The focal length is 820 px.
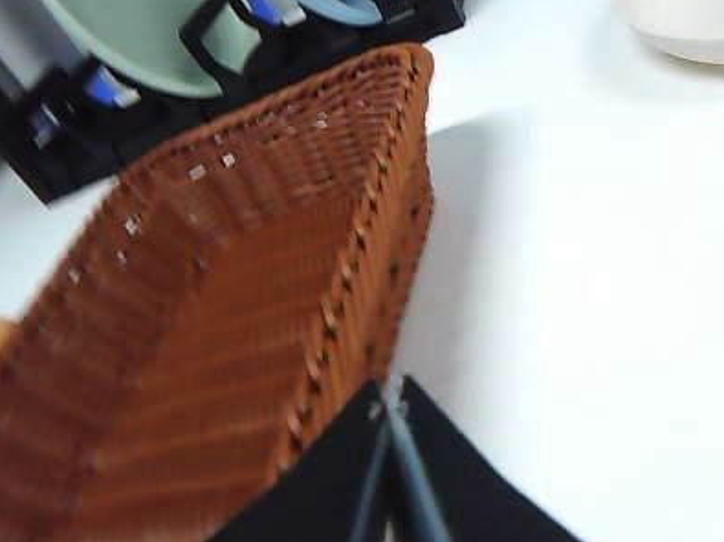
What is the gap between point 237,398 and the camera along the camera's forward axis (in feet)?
1.143

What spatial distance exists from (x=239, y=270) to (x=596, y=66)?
21.0 centimetres

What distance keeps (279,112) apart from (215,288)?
0.096 metres

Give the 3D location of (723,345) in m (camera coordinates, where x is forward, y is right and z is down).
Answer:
(0.247, 0.109, 0.022)

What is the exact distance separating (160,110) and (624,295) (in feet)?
1.566

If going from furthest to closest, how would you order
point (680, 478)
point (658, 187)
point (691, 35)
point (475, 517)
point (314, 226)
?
point (314, 226)
point (691, 35)
point (658, 187)
point (680, 478)
point (475, 517)

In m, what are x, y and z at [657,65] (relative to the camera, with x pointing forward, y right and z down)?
(0.383, 0.139, -0.097)

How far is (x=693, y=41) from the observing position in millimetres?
336

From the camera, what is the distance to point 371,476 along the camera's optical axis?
0.322 feet

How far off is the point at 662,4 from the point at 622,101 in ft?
0.214

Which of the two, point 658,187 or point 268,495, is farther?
point 658,187

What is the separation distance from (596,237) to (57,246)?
1.456 ft

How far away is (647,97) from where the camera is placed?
36.5cm

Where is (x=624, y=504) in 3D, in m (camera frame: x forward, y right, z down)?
(0.226, 0.071, 0.064)

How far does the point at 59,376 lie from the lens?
1.204ft

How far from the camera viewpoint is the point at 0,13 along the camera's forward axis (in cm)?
84.8

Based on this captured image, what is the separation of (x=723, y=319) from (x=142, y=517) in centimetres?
22.1

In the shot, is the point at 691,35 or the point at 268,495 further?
the point at 691,35

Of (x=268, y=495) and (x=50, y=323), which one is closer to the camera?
(x=268, y=495)

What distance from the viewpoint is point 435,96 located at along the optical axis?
1.580 feet

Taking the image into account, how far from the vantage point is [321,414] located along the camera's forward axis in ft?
0.791

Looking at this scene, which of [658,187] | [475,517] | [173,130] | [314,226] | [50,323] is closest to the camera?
[475,517]

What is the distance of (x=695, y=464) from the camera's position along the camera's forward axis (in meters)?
0.223
